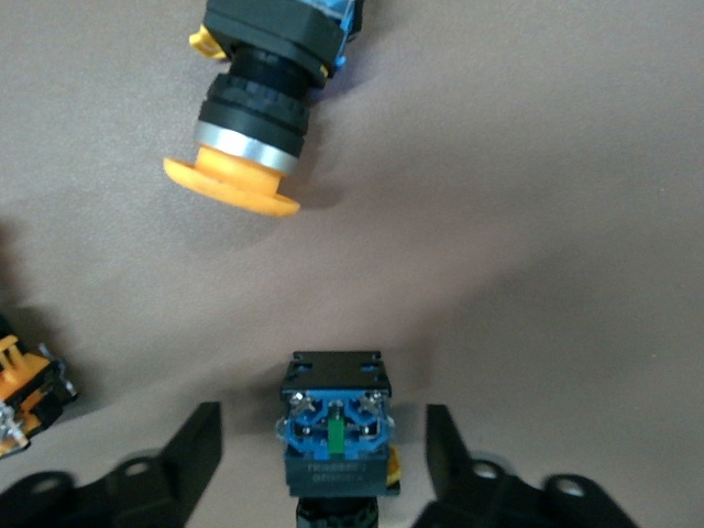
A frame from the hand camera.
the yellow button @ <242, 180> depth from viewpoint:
0.115 m
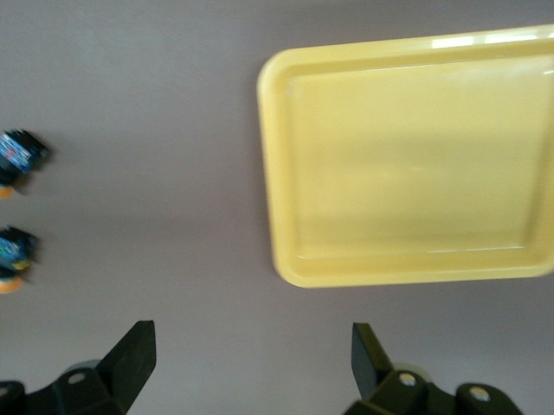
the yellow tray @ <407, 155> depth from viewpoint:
0.371 m
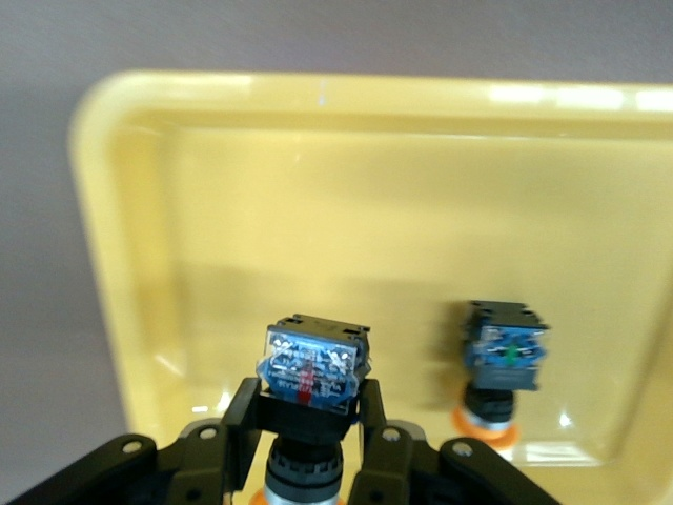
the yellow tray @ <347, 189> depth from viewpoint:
0.208 m
